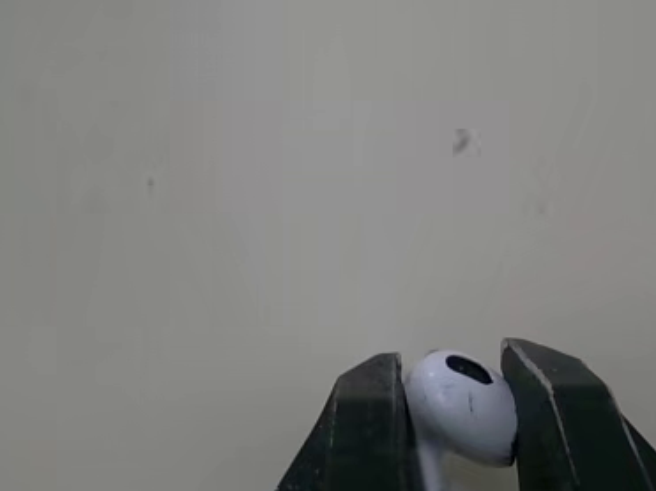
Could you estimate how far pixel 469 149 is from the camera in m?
0.129

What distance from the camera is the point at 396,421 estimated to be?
0.073 meters

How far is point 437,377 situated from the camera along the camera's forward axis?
8.9cm

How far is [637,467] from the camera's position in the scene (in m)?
0.065

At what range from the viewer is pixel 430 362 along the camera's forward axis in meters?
0.091

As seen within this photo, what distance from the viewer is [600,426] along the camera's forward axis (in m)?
0.070

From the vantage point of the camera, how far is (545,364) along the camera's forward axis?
0.081 meters

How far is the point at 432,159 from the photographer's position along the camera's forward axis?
12.8cm
